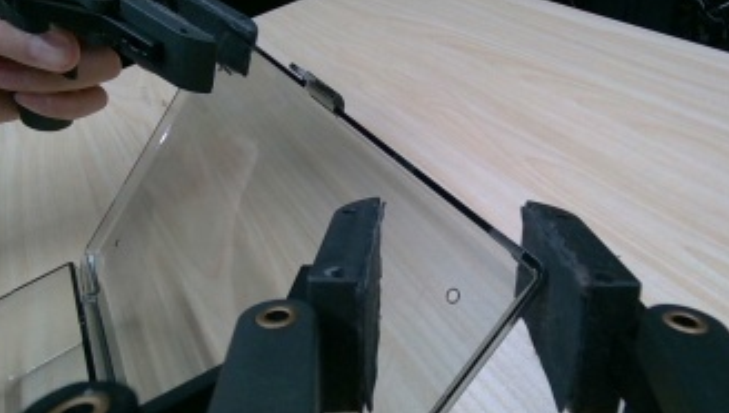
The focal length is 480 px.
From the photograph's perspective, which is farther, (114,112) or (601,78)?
(114,112)

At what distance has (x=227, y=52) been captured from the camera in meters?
0.215

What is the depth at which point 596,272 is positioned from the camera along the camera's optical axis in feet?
0.220

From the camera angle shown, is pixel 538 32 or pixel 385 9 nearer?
pixel 538 32

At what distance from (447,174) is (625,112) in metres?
0.124

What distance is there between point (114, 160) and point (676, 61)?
16.51 inches

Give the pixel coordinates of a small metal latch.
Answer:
(316, 87)

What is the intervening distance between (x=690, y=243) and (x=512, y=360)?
0.106 meters

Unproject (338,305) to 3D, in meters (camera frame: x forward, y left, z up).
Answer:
(0.067, 0.003, -0.014)

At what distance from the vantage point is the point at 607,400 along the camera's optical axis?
0.069 metres

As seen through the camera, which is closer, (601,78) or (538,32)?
(601,78)

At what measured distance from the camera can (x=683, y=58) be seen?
326 mm

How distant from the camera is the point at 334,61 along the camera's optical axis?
428mm

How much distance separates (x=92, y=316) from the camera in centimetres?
23.4

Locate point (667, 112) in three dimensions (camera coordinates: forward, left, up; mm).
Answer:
(287, -191, 59)

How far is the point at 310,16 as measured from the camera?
20.34 inches

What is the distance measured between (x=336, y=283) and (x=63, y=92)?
9.22 inches

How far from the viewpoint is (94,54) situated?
22.6 centimetres
